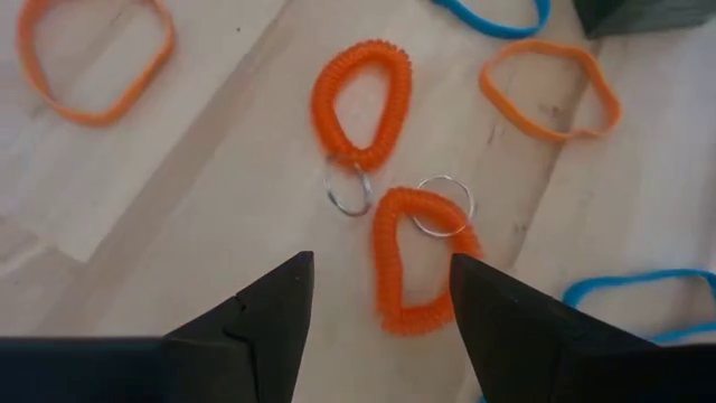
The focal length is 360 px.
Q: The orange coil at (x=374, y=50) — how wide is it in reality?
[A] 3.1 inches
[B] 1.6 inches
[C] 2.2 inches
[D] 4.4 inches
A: B
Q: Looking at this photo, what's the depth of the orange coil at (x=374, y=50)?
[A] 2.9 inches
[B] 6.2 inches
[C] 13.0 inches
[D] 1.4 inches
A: B
